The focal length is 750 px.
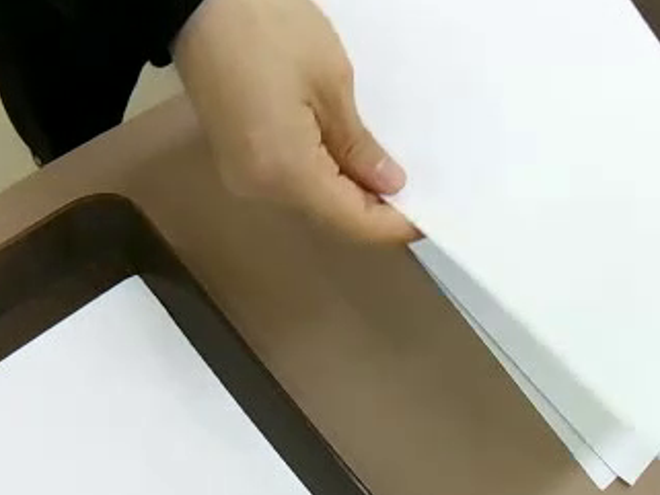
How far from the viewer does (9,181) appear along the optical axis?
143.6 centimetres

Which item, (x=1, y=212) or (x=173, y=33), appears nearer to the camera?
(x=173, y=33)

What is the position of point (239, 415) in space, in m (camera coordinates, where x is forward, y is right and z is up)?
(0.396, -0.050, -0.091)

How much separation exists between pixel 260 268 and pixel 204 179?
0.07 m

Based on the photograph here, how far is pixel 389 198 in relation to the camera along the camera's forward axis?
12.35 inches

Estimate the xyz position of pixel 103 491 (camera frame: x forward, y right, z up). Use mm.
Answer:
(362, -121, -125)

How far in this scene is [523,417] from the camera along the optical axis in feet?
1.42

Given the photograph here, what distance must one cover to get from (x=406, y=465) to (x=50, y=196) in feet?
0.88

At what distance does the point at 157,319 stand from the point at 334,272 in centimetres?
11.1

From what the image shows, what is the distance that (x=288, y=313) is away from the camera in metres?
0.43

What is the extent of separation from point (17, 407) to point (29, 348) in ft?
0.11

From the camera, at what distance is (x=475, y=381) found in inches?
17.23

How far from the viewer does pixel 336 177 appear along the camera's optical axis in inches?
11.73

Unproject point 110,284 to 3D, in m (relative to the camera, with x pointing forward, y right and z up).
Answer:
(0.416, -0.127, -0.020)

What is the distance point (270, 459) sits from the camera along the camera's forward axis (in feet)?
1.27

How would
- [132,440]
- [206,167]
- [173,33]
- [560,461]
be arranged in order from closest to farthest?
[173,33] < [132,440] < [560,461] < [206,167]

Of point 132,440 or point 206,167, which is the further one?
point 206,167

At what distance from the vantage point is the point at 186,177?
0.46 metres

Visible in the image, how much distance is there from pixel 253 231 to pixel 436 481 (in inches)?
7.32

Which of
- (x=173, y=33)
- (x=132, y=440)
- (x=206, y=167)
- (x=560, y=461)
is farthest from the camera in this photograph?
(x=206, y=167)

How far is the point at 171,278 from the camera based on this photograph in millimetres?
410

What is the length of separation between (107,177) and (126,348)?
115 millimetres
